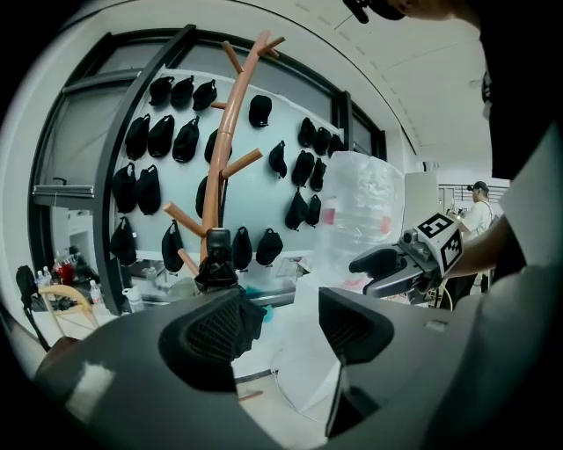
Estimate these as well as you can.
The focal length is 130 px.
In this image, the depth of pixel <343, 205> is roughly 40.0 cm.
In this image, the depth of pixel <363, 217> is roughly 35.5 cm.
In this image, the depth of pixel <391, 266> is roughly 20.9 cm.
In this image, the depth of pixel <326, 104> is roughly 112.3 cm.
